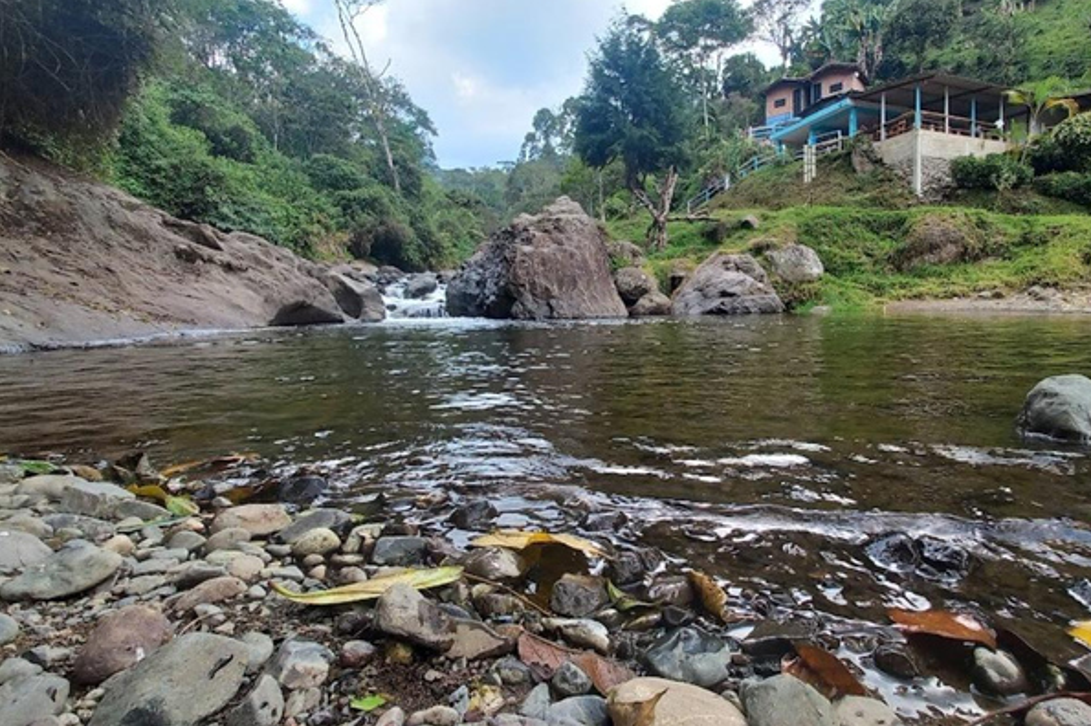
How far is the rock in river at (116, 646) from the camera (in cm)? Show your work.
Edges: (70, 675), (168, 619)
Physical span ≈ 31.6 cm
Span in the image = √((168 − 70)² + (675 − 619)²) = 113 px
Focal length ≈ 620 px
Depth = focal length × physical span ÷ span in the image = 620 × 31.6 ÷ 113 = 173.4 cm
